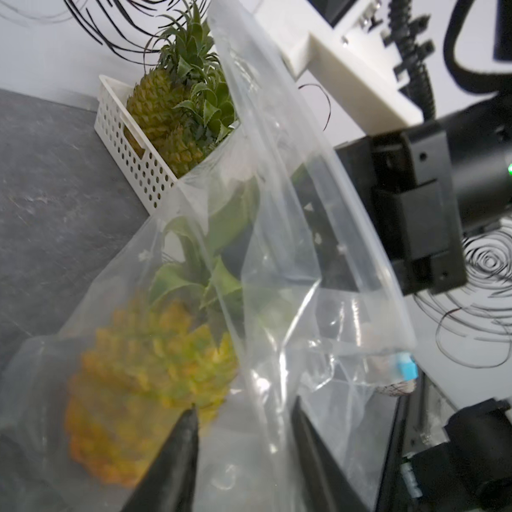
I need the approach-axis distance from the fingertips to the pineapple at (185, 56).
about 0.417 meters
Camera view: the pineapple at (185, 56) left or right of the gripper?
left
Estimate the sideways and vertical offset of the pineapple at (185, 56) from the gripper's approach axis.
0.078 meters left / 0.145 meters up
